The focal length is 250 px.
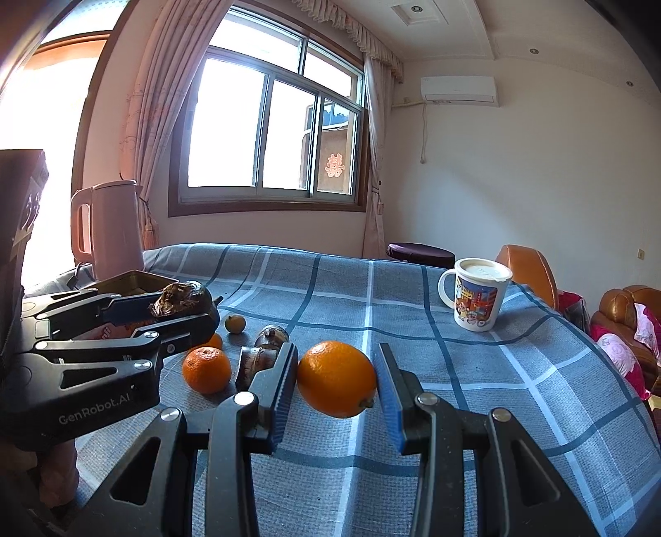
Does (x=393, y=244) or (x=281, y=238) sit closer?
(x=281, y=238)

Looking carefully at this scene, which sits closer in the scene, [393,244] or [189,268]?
[189,268]

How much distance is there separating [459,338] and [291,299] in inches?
10.81

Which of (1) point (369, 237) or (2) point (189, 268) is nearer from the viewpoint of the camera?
(2) point (189, 268)

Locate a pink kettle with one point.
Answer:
[112,224]

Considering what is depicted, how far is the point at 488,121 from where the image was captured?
1.698 metres

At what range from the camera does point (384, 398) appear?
91mm

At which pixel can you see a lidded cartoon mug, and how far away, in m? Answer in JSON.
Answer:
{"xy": [477, 295], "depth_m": 0.328}

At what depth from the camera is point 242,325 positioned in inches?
12.01

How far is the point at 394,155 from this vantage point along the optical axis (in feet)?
7.847

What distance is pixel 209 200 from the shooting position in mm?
1265

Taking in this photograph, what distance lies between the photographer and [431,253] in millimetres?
1969

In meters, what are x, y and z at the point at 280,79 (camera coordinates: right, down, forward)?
(-0.374, -1.458, 1.344)

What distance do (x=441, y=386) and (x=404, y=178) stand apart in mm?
2553

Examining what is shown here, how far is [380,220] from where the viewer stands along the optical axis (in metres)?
2.415

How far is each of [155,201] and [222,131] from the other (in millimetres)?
611

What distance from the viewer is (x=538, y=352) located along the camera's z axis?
9.56 inches

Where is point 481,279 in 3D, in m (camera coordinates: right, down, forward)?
(0.210, -0.007, 0.316)

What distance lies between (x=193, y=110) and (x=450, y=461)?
5.051 feet
